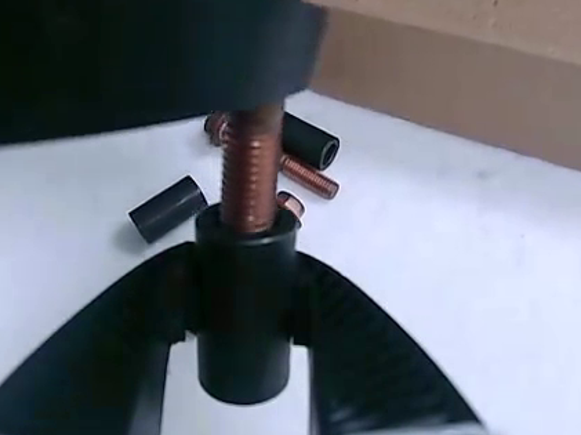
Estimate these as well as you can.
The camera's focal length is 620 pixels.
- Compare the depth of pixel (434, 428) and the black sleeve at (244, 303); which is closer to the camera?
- pixel (434, 428)
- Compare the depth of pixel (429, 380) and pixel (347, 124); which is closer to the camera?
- pixel (429, 380)
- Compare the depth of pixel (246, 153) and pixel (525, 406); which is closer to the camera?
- pixel (246, 153)
